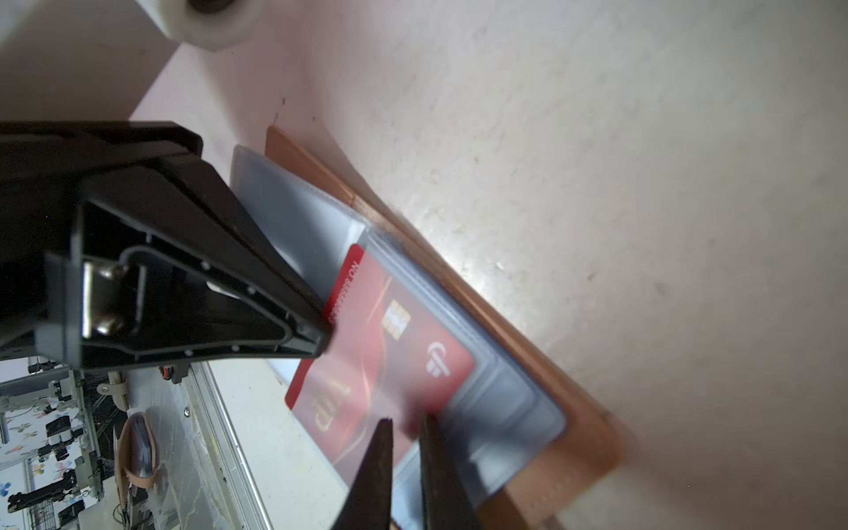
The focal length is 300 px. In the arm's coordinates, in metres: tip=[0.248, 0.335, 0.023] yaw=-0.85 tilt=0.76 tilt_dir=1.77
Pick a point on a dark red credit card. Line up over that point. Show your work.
Dark red credit card: pixel (390, 358)
Spot straight below the gripper: (412, 427)
Gap right in the picture ~ -0.009 m
Gap up in the picture ~ 0.020 m
Picture right, in the arm's axes = (cos(yaw), sin(yaw)) = (cos(-0.85), sin(-0.85)) = (0.660, -0.751)
Picture up, in the arm's axes = (-sin(yaw), cos(yaw)) = (0.751, 0.660)
Move = gap right * picture right + gap up * picture up = -0.009 * (0.660, -0.751) + 0.020 * (0.751, 0.660) = (0.009, 0.020) m
New position = tip + move = (0.248, 0.335) + (0.009, 0.020) = (0.257, 0.355) m
Length of the move = sqrt(0.009**2 + 0.020**2) = 0.022 m
Lined up before moving (within 0.02 m)? 0.022 >= 0.02, so no
